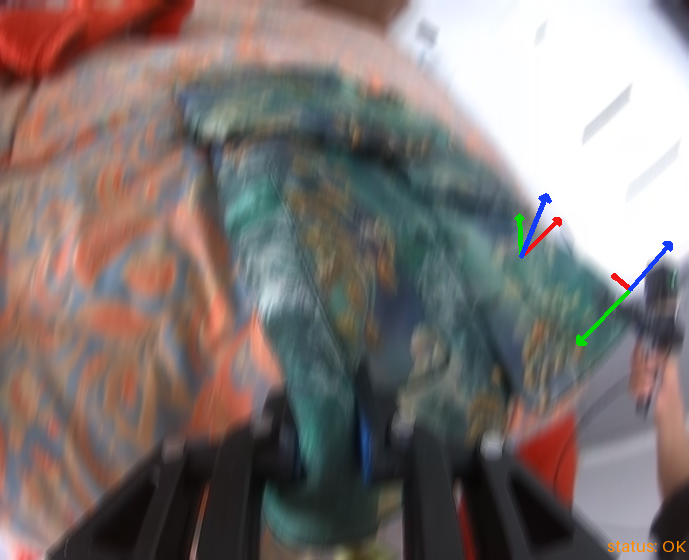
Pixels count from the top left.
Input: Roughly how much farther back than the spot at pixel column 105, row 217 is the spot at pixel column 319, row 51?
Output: 13.7 inches
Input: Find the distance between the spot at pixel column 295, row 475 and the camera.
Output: 2.7 inches
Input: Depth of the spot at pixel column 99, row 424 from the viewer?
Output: 4.6 inches
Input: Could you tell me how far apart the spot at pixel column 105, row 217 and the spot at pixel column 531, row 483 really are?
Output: 11.5 inches
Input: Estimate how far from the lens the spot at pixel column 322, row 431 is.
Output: 3.2 inches
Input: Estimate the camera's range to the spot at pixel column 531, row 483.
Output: 1.9 inches
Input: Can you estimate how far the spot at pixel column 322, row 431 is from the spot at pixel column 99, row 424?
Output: 6.2 inches
